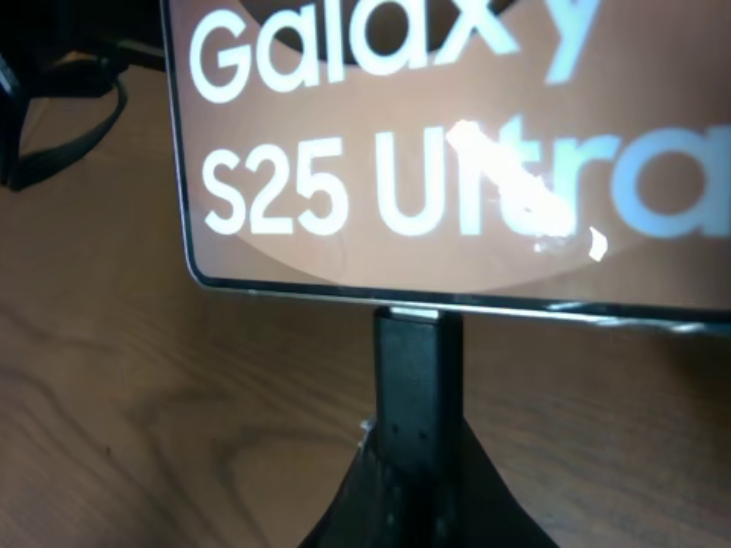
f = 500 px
From where the picture was taken, the surface at (451, 475) is about 7.0 cm away.
Seen from the camera, the surface at (128, 381) lies further off than the surface at (648, 490) by about 20.3 cm.
The z-distance from the camera to the surface at (357, 369) is 28.2 cm.
The estimated depth of the surface at (212, 428) from the camera is 32.6 cm.
The surface at (392, 288) lies at roughly 6.1 cm from the camera.
